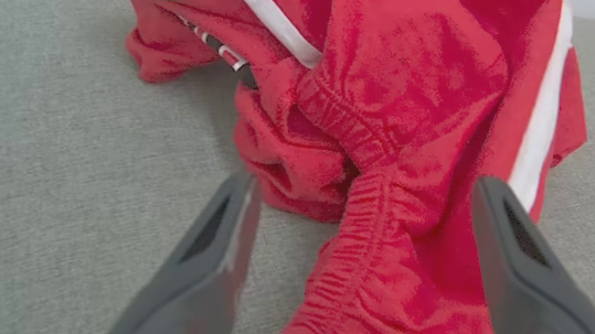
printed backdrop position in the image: Not found.
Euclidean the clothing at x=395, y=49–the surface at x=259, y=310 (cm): 10.6
